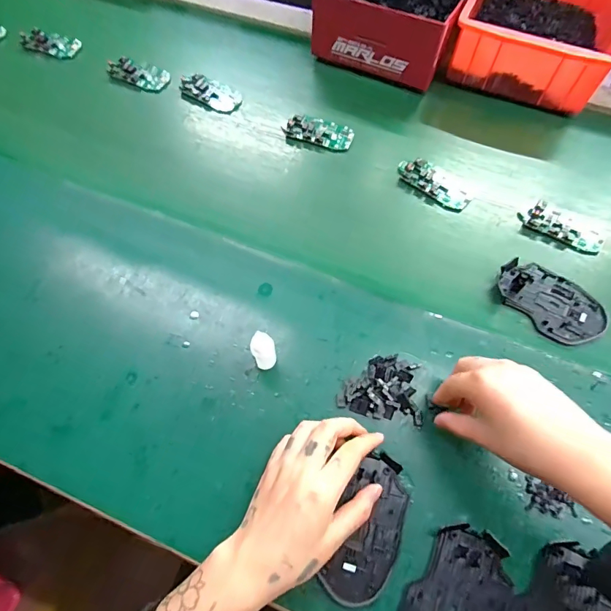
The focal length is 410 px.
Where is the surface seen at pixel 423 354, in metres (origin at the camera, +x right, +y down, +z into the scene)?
(0.120, 0.050, 0.417)

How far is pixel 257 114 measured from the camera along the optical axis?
0.58 m

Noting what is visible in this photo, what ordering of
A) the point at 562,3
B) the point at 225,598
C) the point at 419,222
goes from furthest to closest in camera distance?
the point at 562,3
the point at 419,222
the point at 225,598

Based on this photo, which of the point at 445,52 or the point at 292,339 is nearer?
the point at 292,339

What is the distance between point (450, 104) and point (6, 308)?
0.63 meters

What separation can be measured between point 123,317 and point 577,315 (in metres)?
0.48

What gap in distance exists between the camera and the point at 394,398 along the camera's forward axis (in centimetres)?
39.4

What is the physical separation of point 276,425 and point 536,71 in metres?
0.56

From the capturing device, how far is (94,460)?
1.259 feet

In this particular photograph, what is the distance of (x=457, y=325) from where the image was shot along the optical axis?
0.43m

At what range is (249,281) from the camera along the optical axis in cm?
45.3

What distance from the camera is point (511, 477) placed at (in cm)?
37.1

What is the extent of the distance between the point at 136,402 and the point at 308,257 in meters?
0.24

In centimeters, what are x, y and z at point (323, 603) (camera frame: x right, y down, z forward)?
(1.5, 24.2, 33.4)

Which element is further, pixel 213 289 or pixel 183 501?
pixel 213 289

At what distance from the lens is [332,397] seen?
0.40 metres

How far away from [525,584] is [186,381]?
34.1 cm

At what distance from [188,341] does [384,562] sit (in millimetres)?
270

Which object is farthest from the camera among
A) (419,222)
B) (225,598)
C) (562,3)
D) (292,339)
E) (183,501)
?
(562,3)

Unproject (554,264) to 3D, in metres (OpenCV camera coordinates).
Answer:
(0.286, -0.047, 0.472)

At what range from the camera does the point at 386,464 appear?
37.2cm

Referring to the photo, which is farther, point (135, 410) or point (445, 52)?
point (445, 52)

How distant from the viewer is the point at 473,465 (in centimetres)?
37.5
